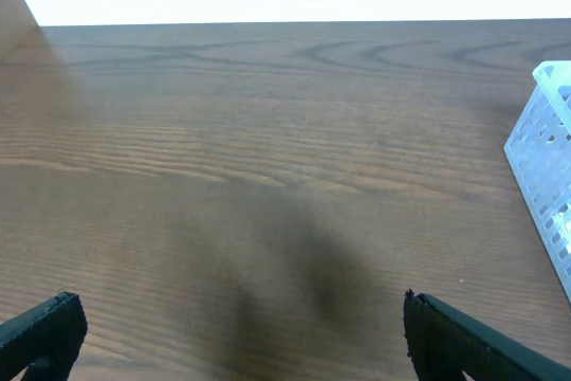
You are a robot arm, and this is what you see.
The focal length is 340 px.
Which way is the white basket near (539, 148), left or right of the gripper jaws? right
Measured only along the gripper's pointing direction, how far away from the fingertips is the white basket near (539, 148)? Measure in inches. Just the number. 8
